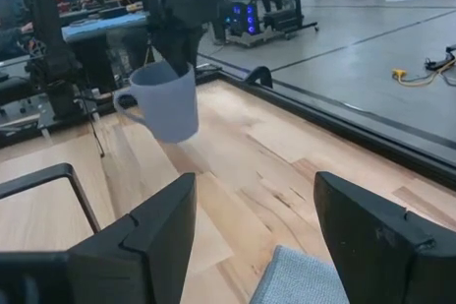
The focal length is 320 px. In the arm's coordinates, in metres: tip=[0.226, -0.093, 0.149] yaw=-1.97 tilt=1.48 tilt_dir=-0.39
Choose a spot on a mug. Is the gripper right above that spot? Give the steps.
Mug: pixel (167, 98)
Where the gripper would land: below the picture
Gap right in the picture ≈ -0.096 m
Gap up in the picture ≈ 0.313 m
Picture right, in the arm's axes = (cos(yaw), sin(yaw)) = (cos(-1.97), sin(-1.97)) = (-0.389, -0.921)
Picture up, in the arm's axes = (-sin(yaw), cos(yaw)) = (0.921, -0.389)
Move = gap right * picture right + gap up * picture up = -0.096 * (-0.389, -0.921) + 0.313 * (0.921, -0.389) = (0.326, -0.033) m
Goal = tip + move = (0.226, -0.093) + (0.326, -0.033) = (0.552, -0.126) m
Distance to move = sqrt(0.326^2 + (-0.033)^2) = 0.328 m
Lined up (within 0.02 m)? 0.328 >= 0.02, so no
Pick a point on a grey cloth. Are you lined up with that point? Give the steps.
Grey cloth: pixel (297, 279)
Where the gripper would land: below the picture
Gap right in the picture ≈ 0.027 m
Gap up in the picture ≈ 0.083 m
Picture right, in the arm's axes = (cos(yaw), sin(yaw)) = (cos(-1.97), sin(-1.97)) = (-0.389, -0.921)
Picture up, in the arm's axes = (-sin(yaw), cos(yaw)) = (0.921, -0.389)
Move = gap right * picture right + gap up * picture up = 0.027 * (-0.389, -0.921) + 0.083 * (0.921, -0.389) = (0.066, -0.057) m
Goal = tip + move = (0.226, -0.093) + (0.066, -0.057) = (0.292, -0.150) m
Distance to move = sqrt(0.066^2 + (-0.057)^2) = 0.087 m
Lined up (within 0.02 m)? 0.087 >= 0.02, so no
